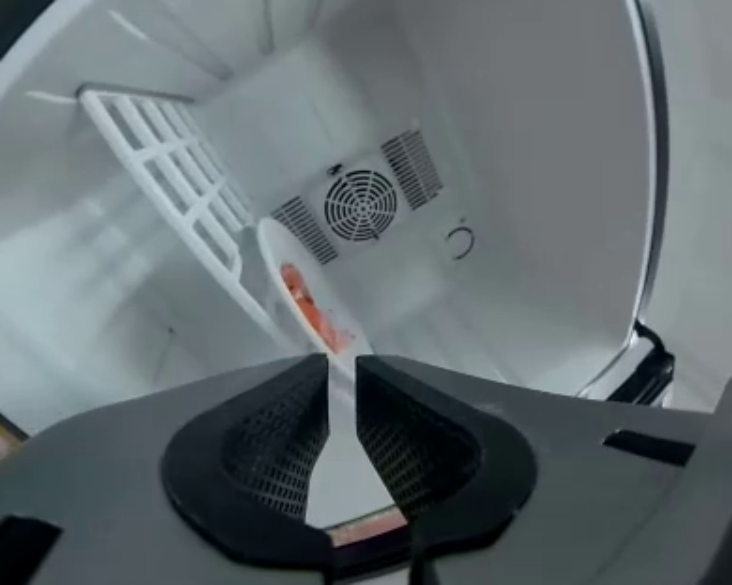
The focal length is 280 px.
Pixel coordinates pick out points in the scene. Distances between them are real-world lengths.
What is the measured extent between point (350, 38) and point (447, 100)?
117 millimetres

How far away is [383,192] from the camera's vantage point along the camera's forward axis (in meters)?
0.293

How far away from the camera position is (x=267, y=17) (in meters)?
0.101

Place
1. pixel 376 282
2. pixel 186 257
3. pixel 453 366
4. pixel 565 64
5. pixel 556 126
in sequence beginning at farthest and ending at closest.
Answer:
pixel 376 282, pixel 453 366, pixel 186 257, pixel 556 126, pixel 565 64

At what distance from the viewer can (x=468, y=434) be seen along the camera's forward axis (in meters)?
0.063

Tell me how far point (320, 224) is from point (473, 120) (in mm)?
191

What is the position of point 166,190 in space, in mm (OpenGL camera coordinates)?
(-85, 40, -98)

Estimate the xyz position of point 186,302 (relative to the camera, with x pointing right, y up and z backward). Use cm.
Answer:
(-21.0, -2.1, -30.5)

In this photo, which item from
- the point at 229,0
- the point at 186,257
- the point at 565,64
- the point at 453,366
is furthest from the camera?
the point at 453,366

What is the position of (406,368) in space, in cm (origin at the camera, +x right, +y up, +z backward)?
(1.5, -2.9, -10.9)

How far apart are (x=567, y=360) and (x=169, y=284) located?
1.403ft

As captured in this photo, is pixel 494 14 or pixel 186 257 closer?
pixel 494 14

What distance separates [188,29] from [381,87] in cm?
21.0

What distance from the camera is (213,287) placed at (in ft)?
1.002

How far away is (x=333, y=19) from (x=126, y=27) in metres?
0.196

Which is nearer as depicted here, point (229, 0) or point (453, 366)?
point (229, 0)

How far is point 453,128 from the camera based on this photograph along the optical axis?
268 mm

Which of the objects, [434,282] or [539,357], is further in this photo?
[434,282]

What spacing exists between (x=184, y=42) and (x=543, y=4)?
0.633 feet

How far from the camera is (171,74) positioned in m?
0.100

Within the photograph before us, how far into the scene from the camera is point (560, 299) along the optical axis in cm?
28.9

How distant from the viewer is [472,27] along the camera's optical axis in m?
0.145

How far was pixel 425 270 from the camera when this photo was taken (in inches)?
14.67
